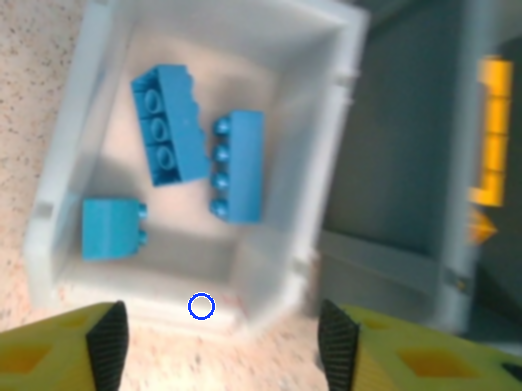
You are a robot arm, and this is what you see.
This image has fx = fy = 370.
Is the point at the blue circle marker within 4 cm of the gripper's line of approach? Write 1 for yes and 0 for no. 0
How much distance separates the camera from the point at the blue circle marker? 19.3 cm
